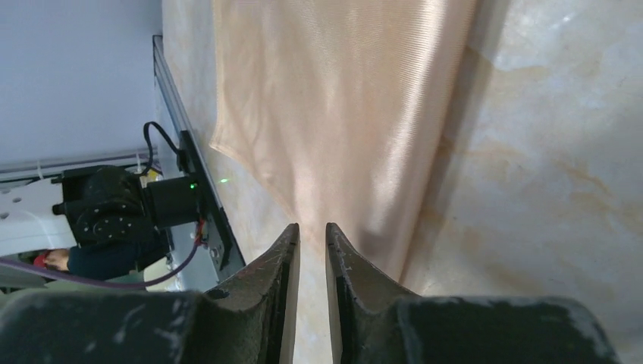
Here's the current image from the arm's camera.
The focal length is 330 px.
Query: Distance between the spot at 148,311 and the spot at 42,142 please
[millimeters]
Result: 777 mm
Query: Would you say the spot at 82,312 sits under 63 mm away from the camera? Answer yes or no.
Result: yes
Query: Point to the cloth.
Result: 341,114
